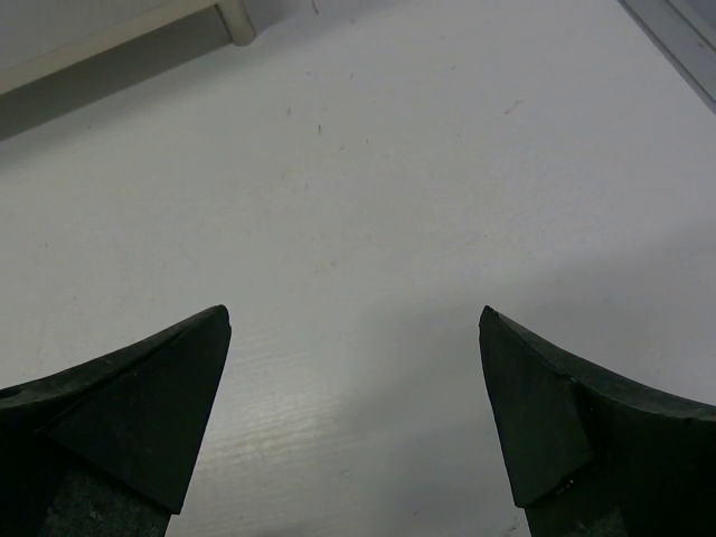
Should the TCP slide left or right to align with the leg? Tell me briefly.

Left, judging by the image.

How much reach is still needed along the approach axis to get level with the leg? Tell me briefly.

Estimated 13.7 inches.

